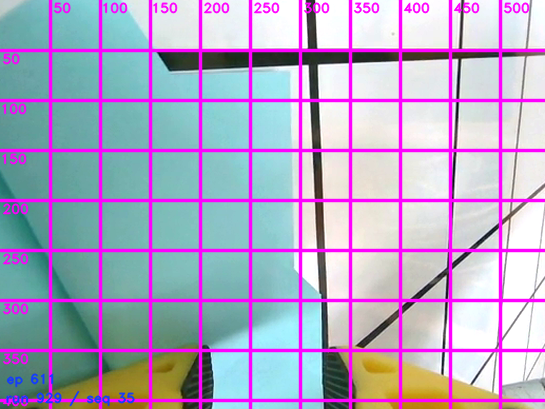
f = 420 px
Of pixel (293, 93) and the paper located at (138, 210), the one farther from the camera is pixel (293, 93).
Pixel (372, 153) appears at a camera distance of 13.9 centimeters.
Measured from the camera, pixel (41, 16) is 6.3 centimeters away.
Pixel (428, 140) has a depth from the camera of 16.9 centimeters.
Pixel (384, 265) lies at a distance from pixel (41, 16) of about 13.2 centimeters.
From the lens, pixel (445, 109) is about 17.6 centimeters away.
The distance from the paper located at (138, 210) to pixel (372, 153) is 8.6 centimeters.
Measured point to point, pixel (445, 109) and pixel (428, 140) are 1.9 centimeters apart.
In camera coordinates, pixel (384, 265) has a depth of 15.7 centimeters.
